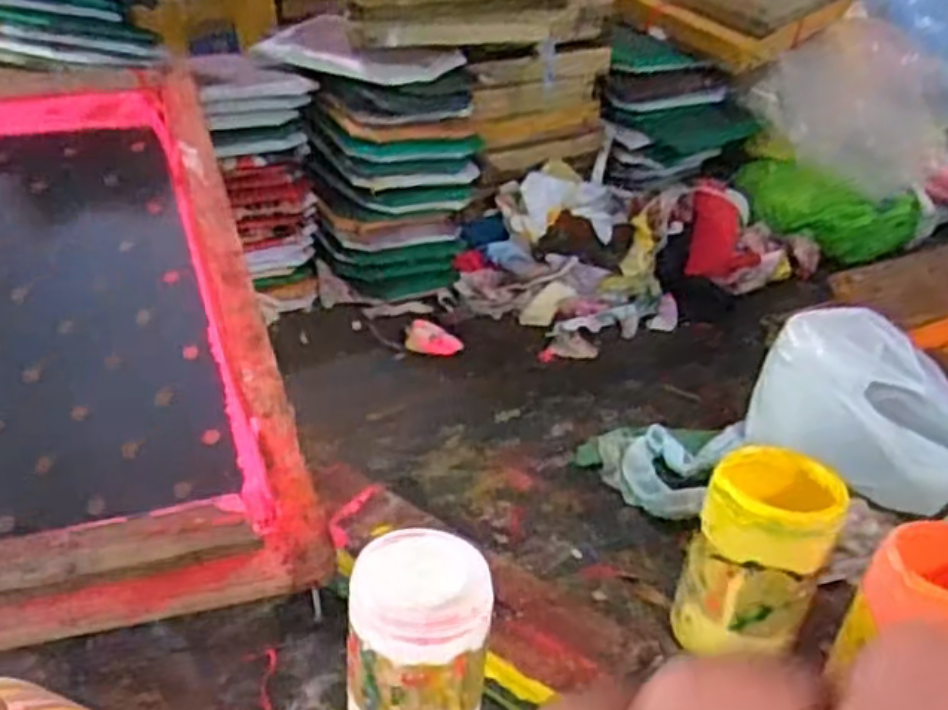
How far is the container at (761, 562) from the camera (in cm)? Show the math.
Edges: (785, 448), (721, 654)
True size ≈ 17.1 cm
Size in pixels = √((785 - 721)² + (654 - 448)²) = 216 px
Focal length ≈ 910 px
Depth = focal length × true size / size in pixels = 910 × 17.1 / 216 = 72.0 cm
